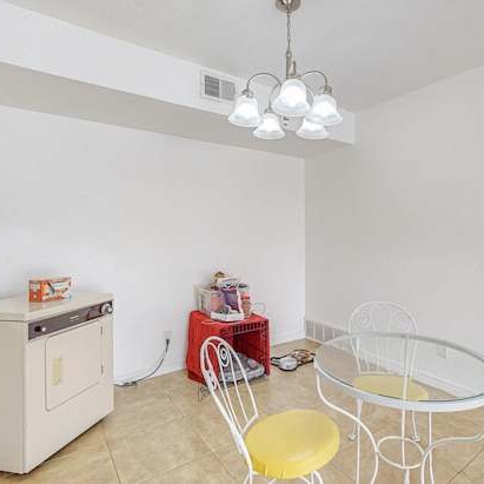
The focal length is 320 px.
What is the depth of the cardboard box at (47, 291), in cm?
201.0
